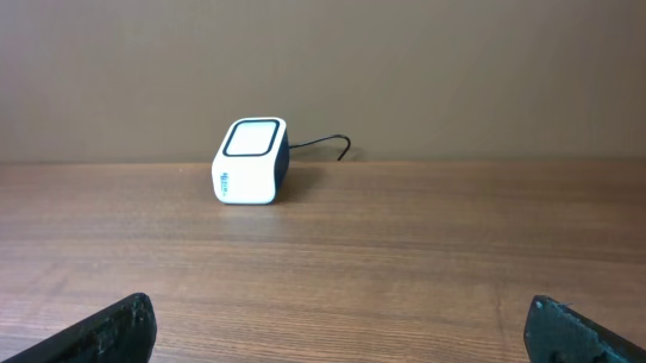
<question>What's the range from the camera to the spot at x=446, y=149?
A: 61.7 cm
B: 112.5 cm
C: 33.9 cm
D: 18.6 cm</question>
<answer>A: 61.7 cm</answer>
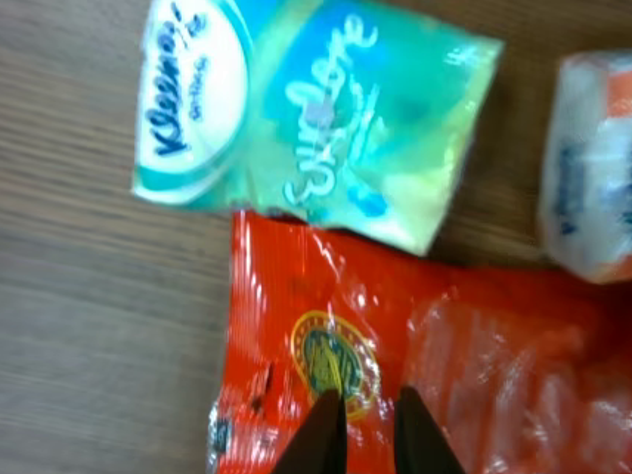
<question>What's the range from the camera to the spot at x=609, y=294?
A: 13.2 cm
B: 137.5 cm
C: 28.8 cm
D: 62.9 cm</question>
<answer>A: 13.2 cm</answer>
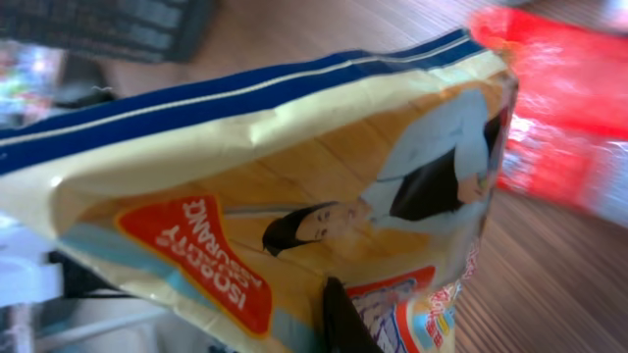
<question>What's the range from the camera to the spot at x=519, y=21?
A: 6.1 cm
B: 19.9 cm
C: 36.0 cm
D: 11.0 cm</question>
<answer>B: 19.9 cm</answer>
